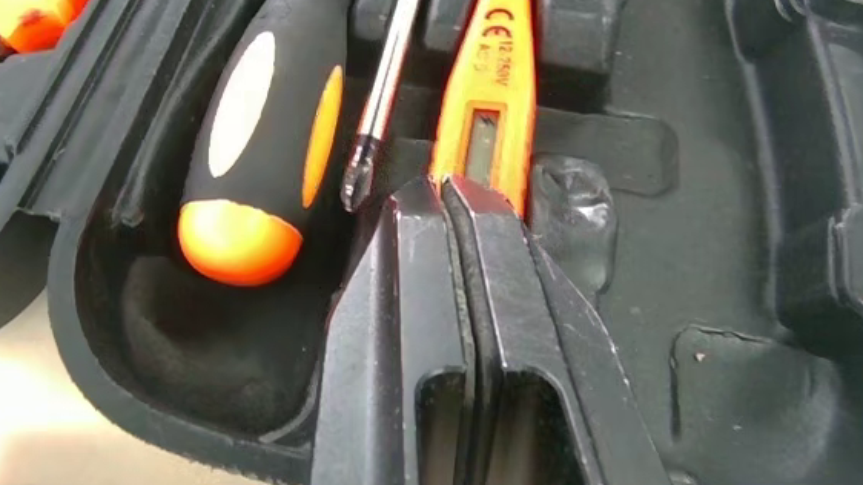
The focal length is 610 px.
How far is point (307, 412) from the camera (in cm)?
8.6
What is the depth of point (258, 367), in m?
0.100
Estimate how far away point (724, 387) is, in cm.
10.5
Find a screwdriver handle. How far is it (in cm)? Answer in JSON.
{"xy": [261, 125], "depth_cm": 10.8}
